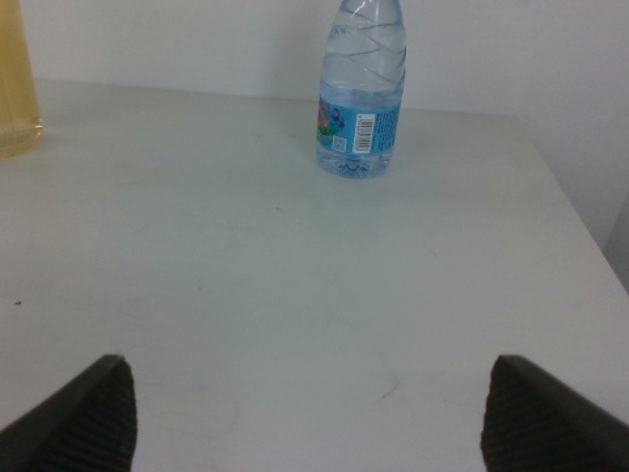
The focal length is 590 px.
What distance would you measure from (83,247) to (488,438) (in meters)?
0.32

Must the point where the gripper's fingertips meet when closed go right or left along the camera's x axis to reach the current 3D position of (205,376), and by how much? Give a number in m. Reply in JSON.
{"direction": "left", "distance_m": 0.054}

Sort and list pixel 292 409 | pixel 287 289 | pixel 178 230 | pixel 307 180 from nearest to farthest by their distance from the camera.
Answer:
pixel 292 409
pixel 287 289
pixel 178 230
pixel 307 180

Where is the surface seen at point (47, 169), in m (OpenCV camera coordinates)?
(-0.210, -0.052, 0.456)

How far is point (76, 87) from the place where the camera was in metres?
0.61

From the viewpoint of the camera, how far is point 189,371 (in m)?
0.29

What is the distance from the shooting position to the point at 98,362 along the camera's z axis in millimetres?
110

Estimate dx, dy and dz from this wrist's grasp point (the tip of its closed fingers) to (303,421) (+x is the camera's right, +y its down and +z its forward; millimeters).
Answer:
(-5, 53, 155)

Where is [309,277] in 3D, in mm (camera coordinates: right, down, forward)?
(-3, 26, 368)

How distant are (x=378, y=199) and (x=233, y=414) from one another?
23.4cm

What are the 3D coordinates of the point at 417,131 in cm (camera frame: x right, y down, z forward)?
(9.9, -10.1, 58.4)

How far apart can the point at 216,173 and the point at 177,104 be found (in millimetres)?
157

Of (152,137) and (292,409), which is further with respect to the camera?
(152,137)

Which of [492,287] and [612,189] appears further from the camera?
[612,189]

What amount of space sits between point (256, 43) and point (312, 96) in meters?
0.08

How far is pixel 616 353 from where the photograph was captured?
0.34 metres

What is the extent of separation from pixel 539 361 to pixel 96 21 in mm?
504

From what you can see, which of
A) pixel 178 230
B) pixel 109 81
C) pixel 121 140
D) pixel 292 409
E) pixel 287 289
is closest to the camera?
pixel 292 409

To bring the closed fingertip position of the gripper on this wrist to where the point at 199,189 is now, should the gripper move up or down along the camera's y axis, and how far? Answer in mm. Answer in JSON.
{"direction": "up", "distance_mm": 68}

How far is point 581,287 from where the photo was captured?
38.7cm

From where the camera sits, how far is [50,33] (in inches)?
22.98

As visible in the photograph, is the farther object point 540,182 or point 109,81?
point 109,81

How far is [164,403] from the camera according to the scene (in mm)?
275

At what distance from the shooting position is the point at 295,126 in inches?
22.35

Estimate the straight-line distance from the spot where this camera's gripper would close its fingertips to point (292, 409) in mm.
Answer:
169

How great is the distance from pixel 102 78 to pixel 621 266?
59.7 cm

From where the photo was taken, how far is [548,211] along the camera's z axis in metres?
0.47
